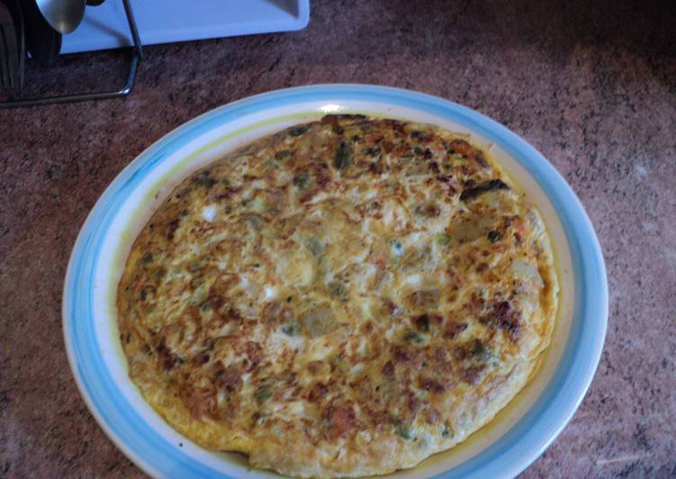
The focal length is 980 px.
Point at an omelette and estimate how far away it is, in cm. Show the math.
Pixel: (339, 298)
Edges: (123, 338), (552, 258)
Size in pixels = √((552 − 123)² + (338 − 258)²) = 436 px
Physical size ≈ 22.0 cm
Distance from the camera = focal length × physical size / size in pixels = 980 × 22.0 / 436 = 49.4 cm
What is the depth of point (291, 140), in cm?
55.5
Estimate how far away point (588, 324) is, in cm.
49.2
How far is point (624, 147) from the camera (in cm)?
64.2
